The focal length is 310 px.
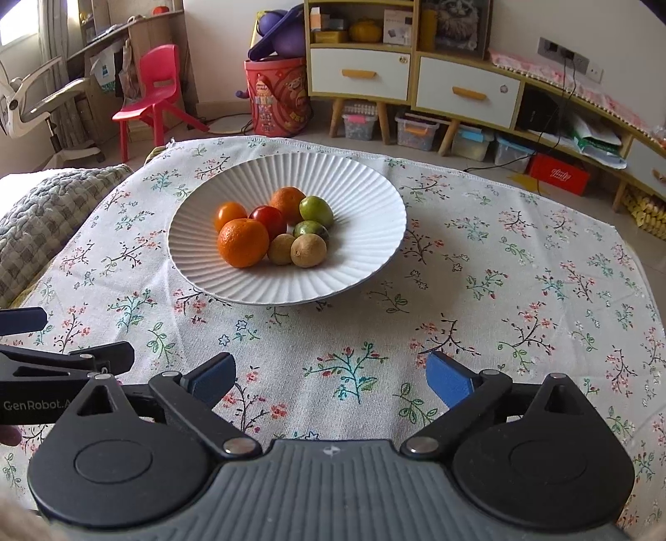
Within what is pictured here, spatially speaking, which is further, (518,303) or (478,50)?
(478,50)

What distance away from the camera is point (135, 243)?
0.947ft

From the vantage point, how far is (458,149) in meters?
1.05

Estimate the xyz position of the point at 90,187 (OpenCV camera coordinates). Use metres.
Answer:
(-0.370, -0.147, 0.356)

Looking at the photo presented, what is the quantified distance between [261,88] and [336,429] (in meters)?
1.23

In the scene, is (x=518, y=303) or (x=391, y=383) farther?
(x=518, y=303)

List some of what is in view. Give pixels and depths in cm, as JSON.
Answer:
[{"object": "flowery tablecloth", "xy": [520, 266], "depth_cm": 27.4}, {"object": "small red round fruit", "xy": [269, 217], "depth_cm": 25.9}, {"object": "big dimpled orange", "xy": [242, 242], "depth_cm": 22.6}, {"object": "white ribbed ceramic bowl", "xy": [362, 195], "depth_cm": 28.9}, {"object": "smaller smooth orange fruit", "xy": [228, 213], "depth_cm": 25.4}]

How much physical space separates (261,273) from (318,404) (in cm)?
11.0

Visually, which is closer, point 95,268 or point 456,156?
point 95,268

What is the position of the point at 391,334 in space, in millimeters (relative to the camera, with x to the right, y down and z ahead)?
(45, 38, 223)

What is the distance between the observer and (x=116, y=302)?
24.1 cm

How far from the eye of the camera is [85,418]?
2.01 inches

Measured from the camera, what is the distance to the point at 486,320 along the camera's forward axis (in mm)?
232

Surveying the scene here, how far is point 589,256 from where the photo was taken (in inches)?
11.35

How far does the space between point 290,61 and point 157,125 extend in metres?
0.59

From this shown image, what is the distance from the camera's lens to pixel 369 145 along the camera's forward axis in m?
1.12

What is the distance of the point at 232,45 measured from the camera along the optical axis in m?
1.12

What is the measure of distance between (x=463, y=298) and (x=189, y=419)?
236mm
